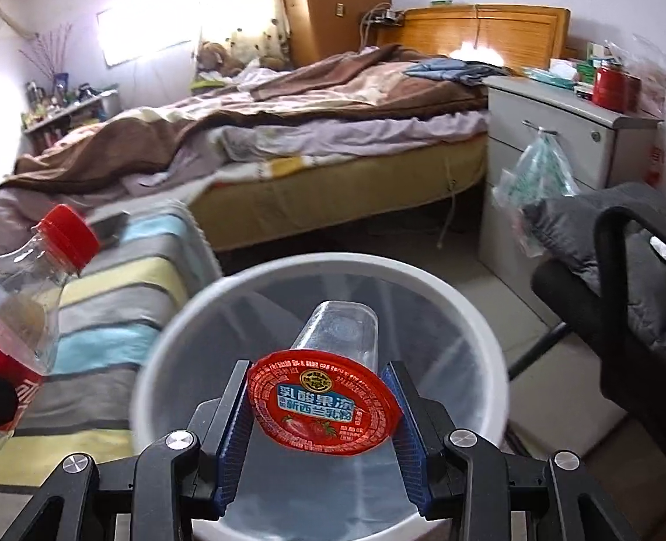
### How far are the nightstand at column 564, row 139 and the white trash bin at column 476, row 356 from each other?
about 0.653 meters

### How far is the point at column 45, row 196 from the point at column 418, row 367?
about 0.973 meters

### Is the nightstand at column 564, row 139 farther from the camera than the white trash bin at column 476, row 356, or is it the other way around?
the nightstand

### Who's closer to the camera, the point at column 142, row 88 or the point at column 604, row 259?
the point at column 604, row 259

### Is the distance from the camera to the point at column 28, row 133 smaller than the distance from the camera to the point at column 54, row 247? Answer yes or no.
no

